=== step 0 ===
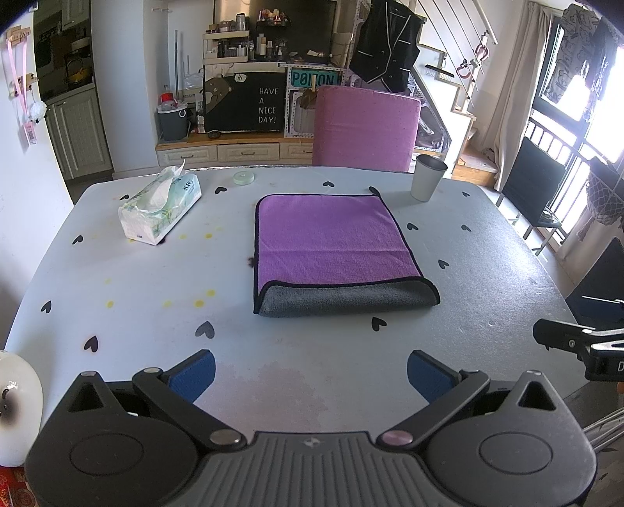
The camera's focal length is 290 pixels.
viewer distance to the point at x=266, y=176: 669 mm
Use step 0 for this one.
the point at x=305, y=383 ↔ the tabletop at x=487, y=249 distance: 513 mm
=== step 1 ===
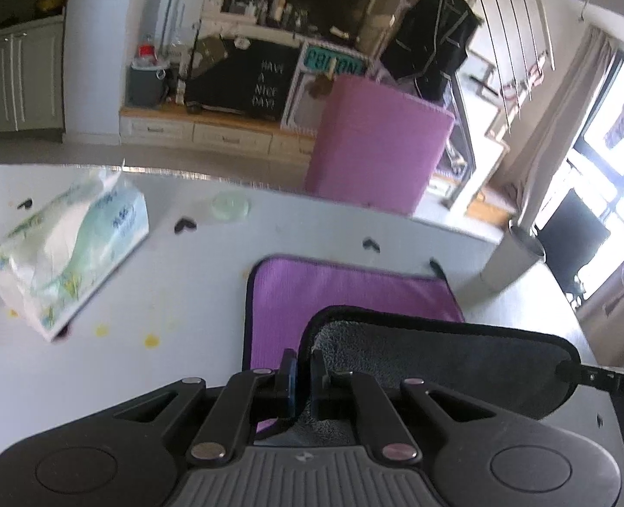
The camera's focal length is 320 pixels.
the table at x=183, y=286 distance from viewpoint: 313 mm
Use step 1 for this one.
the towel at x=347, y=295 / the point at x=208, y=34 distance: 1784 mm
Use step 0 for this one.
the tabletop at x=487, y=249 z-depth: 580 mm
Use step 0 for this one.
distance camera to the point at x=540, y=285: 525 mm
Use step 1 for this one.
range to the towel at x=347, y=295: 367 mm
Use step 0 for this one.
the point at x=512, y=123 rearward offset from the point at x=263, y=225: 1505 mm
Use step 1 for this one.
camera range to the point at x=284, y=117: 1799 mm
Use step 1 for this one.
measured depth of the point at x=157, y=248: 337 mm
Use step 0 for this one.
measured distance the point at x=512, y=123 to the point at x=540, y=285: 2663 mm
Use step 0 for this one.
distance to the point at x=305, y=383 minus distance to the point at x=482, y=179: -2045 mm
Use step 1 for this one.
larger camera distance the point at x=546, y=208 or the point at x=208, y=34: The point at x=546, y=208
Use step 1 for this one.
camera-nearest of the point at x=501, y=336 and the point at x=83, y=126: The point at x=501, y=336
